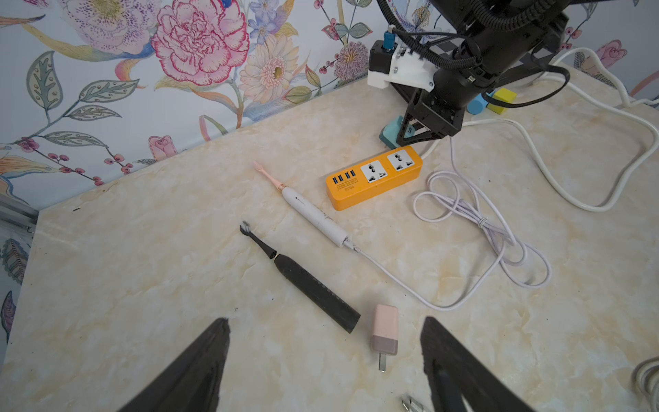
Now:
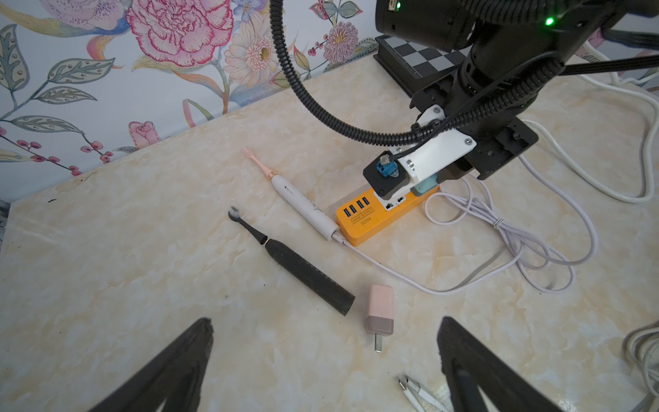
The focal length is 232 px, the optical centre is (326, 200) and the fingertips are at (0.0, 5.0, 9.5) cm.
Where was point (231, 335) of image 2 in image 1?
[239, 348]
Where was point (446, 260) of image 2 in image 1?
[452, 280]
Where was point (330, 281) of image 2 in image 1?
[336, 298]
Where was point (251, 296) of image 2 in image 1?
[259, 309]
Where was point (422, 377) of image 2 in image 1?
[425, 398]
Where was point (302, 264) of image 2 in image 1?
[309, 281]
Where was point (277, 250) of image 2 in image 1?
[285, 265]
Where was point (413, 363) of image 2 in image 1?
[416, 384]
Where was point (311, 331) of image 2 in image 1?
[317, 348]
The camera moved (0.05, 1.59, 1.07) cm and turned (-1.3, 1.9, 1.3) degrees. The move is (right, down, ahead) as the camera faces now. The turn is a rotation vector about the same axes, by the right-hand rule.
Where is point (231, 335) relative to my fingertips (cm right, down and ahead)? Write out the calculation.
Same point in image 1: (239, 348)
Lens distortion: small, but non-square pixels can throw off triangulation
Depth by eye ≈ 28.0 cm
Right of the camera ≈ -11.5 cm
Down from the camera ≈ 15.3 cm
From the fingertips = (right, down, depth) − fingertips = (-11.5, 15.3, 28.0) − (0.0, 5.0, 9.5) = (-11.5, 10.3, 18.5) cm
Between the fingers? no
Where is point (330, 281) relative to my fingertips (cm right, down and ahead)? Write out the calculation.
Same point in image 1: (336, 298)
Lens distortion: small, but non-square pixels can throw off triangulation
Depth by eye ≈ 28.4 cm
Right of the camera ≈ 0.4 cm
Down from the camera ≈ 9.2 cm
From the fingertips = (right, down, depth) − fingertips = (0.4, 9.2, 28.4) − (0.0, 5.0, 9.5) = (0.4, 4.2, 18.9) cm
Between the fingers? no
